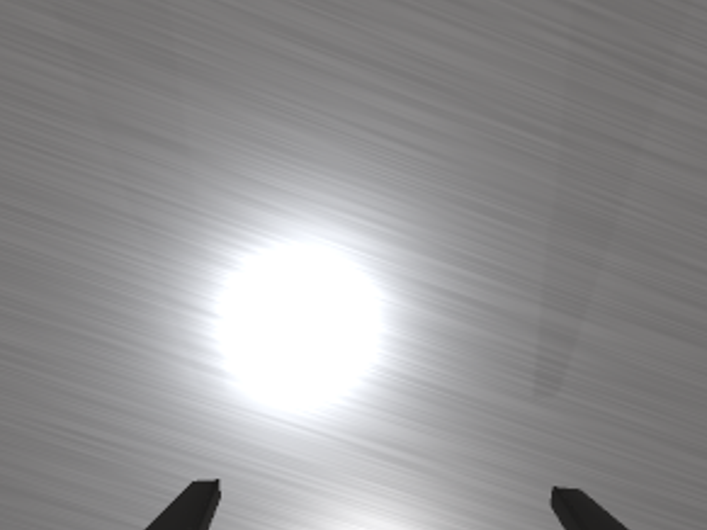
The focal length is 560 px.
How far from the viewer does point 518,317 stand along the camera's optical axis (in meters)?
0.136

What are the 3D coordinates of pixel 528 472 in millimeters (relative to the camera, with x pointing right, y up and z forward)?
(45, -54, 143)

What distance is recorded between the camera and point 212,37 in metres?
0.126

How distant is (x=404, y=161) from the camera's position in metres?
0.131

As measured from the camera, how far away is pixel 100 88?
128 mm

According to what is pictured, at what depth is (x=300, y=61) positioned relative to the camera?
127 millimetres

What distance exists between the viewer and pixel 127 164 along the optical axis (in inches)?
5.12

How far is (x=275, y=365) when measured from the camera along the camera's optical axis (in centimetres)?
13.7

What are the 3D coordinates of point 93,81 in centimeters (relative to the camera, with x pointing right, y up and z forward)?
(-5.7, 3.9, 12.7)

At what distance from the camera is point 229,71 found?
127 mm

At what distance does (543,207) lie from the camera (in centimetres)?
13.3
